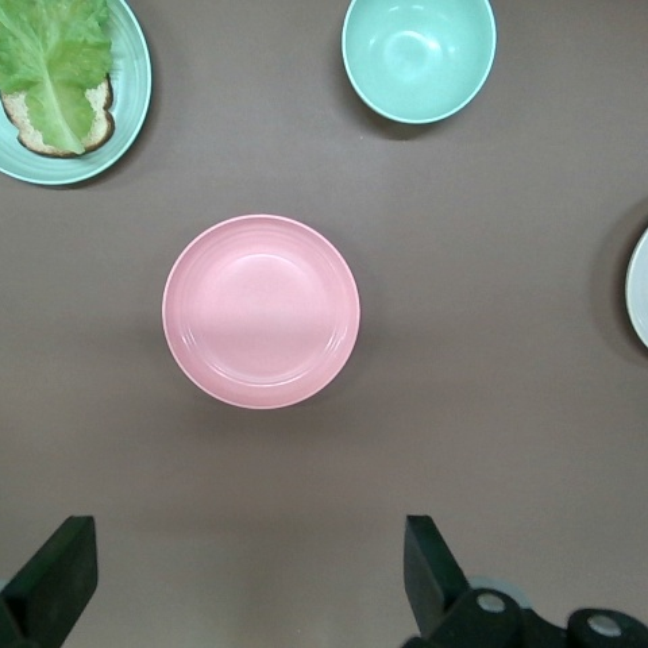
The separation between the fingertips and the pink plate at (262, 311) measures 39.0cm.
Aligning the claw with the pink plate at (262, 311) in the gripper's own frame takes 1.4cm to the left and 4.8cm up.
